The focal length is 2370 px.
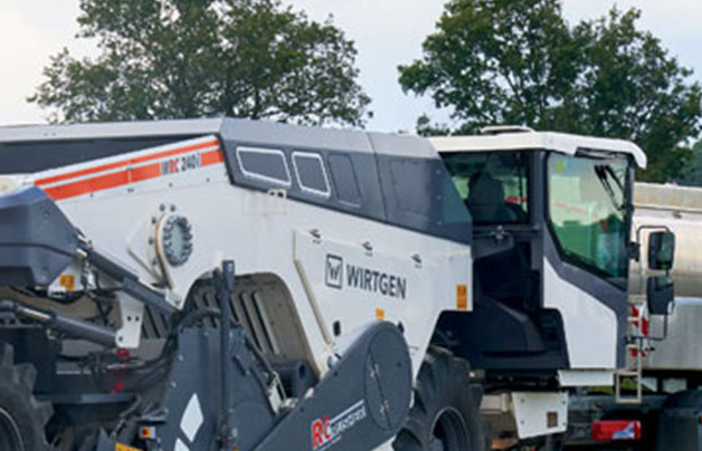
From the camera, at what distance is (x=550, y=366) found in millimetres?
19243

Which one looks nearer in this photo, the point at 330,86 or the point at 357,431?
the point at 357,431

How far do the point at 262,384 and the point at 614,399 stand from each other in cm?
650

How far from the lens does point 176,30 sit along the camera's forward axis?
58.1 metres

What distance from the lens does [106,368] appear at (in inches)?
570

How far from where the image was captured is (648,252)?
20689 mm

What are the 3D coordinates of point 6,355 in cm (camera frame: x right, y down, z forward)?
(-197, 74, 1347)

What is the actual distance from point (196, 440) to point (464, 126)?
1705 inches

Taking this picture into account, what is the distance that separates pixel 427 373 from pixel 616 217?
11.3ft

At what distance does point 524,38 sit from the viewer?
59325 millimetres

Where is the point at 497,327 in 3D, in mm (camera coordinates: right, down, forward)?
(1189, 827, 19224)

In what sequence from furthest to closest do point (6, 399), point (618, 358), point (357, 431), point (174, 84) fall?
1. point (174, 84)
2. point (618, 358)
3. point (357, 431)
4. point (6, 399)

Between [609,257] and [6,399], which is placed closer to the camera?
[6,399]

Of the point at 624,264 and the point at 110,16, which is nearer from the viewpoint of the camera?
the point at 624,264

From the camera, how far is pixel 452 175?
19.5 m

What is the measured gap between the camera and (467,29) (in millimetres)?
58801

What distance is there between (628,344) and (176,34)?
38148mm

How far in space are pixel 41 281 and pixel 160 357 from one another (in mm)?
1634

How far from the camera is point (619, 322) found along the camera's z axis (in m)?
20.2

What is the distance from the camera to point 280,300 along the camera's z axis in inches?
628

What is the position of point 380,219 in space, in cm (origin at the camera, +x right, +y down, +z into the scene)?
(21, -4, 1704)

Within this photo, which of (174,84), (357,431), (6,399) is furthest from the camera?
(174,84)

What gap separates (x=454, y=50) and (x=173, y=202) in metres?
44.8
